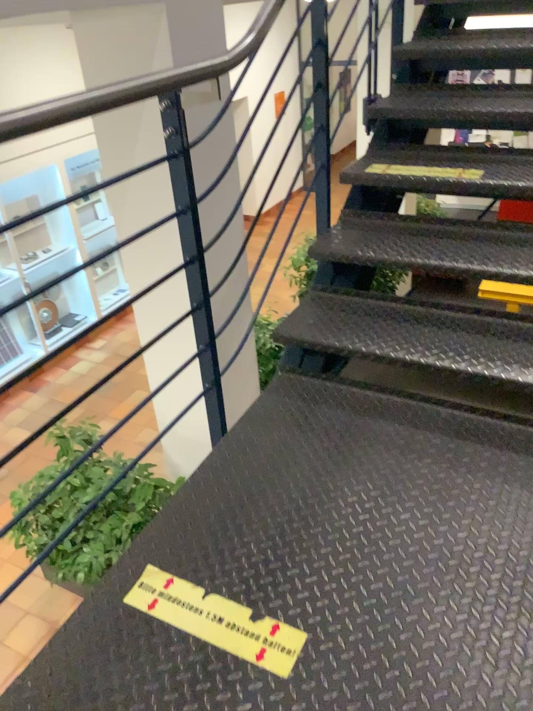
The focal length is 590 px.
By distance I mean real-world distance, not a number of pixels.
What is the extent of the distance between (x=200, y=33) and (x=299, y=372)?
1793 mm

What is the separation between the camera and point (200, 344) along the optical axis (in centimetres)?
165

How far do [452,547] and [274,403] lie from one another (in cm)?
73

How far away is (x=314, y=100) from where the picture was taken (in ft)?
6.80

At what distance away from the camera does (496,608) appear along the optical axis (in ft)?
4.00

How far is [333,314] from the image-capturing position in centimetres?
201

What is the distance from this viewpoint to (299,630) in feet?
3.97

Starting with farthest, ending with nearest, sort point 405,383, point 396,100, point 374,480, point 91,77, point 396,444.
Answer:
point 91,77 > point 396,100 > point 405,383 > point 396,444 > point 374,480

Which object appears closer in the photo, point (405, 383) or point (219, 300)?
point (405, 383)

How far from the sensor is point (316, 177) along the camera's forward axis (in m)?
2.18

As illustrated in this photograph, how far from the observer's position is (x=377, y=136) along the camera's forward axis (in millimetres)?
2426

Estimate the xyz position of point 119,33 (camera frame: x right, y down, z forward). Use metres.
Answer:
(-0.71, -1.52, 2.86)

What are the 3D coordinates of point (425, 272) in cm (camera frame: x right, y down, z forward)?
(52, -25, 195)

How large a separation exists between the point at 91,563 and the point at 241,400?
1.28 meters

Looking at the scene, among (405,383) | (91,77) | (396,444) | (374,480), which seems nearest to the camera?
(374,480)

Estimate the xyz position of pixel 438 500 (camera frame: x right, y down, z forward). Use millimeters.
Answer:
(434, 381, 1483)

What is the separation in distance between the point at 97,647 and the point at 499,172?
76.1 inches

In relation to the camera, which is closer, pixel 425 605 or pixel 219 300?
pixel 425 605

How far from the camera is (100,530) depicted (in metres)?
3.28

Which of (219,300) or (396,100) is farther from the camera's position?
(219,300)

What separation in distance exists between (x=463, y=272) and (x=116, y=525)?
92.0 inches

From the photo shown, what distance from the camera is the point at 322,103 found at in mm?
2080

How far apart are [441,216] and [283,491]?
45.5 inches
